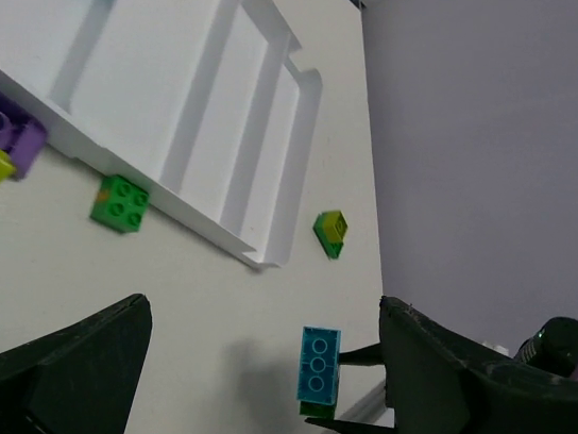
**In this image, is the green brick located at (121, 203) less than 10cm from the tips of the fingers? Answer yes or no.**
no

